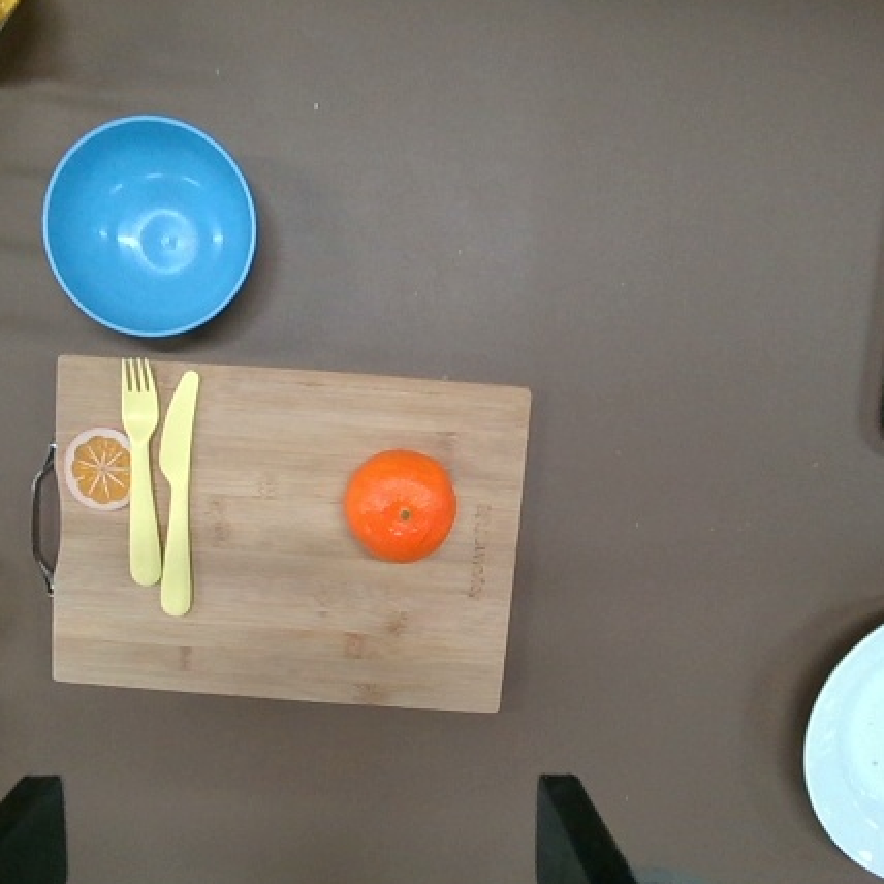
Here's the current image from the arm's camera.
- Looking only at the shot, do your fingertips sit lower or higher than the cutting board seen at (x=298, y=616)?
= lower
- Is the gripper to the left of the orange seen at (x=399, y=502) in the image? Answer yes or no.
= yes
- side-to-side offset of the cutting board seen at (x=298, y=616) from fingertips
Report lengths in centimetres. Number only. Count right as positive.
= -3.0
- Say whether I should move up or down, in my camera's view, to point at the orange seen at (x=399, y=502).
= up
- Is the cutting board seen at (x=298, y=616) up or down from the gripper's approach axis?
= down
